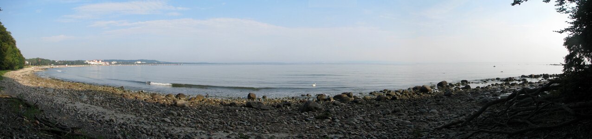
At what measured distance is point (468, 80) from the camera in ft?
131

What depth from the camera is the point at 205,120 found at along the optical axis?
12.4 meters

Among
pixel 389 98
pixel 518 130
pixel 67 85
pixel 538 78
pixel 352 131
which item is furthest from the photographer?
pixel 538 78

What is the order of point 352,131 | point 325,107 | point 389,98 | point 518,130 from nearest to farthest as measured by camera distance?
point 518,130, point 352,131, point 325,107, point 389,98

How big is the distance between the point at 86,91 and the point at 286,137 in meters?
22.3

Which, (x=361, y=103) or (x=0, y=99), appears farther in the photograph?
(x=361, y=103)

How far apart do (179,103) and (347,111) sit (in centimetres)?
859

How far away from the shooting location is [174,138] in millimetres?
9156

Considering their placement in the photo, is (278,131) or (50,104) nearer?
(278,131)

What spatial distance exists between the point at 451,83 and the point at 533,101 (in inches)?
1090

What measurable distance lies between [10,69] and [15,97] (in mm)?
74740

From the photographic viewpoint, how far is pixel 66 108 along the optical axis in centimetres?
1288

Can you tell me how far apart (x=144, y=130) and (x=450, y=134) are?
9.20 meters

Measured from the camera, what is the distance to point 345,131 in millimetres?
10266

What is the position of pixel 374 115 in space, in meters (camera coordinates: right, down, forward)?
(3.43, 2.03, 13.60)

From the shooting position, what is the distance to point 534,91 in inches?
379

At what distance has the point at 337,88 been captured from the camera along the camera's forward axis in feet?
106

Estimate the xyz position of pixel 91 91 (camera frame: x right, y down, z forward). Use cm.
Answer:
(-1617, 174, 2447)

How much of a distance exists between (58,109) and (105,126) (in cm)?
402

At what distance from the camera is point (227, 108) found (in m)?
16.0

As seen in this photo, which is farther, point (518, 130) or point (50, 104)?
point (50, 104)

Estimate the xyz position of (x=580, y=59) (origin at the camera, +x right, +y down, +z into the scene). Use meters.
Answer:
(6.81, -0.24, 7.43)

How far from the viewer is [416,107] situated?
51.2ft
